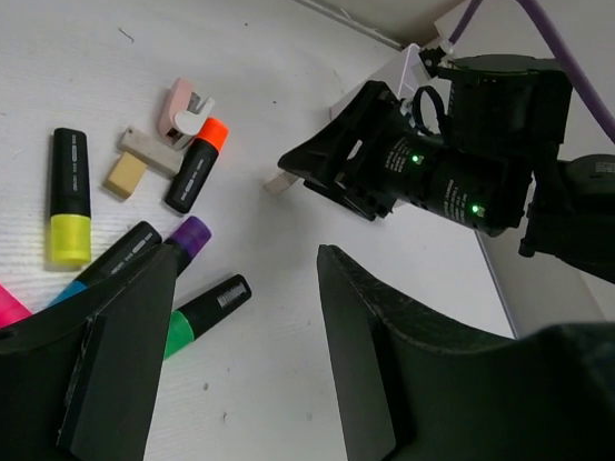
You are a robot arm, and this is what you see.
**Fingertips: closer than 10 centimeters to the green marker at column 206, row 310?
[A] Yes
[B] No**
[B] No

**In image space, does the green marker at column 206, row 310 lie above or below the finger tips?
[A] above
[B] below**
[B] below

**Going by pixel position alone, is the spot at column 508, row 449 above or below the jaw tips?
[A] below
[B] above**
[A] below

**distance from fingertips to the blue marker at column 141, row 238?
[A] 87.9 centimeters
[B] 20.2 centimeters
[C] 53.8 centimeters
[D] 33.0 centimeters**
[B] 20.2 centimeters

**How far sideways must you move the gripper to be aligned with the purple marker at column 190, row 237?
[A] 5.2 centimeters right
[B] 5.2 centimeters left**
[B] 5.2 centimeters left

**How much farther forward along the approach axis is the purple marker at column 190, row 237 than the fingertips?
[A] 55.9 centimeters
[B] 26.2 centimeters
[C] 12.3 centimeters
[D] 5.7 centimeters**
[C] 12.3 centimeters

